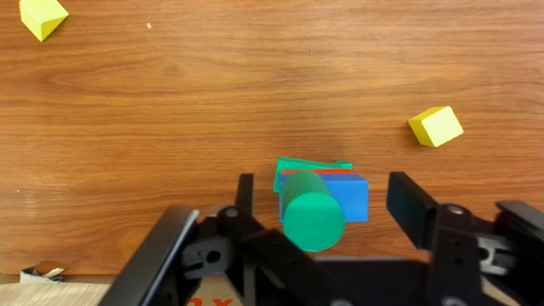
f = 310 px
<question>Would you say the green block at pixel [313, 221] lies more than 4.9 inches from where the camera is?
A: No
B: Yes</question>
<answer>B</answer>
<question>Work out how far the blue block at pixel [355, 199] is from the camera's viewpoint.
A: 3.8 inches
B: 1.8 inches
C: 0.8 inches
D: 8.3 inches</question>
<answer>D</answer>
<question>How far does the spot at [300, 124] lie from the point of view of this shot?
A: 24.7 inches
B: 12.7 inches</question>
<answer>B</answer>
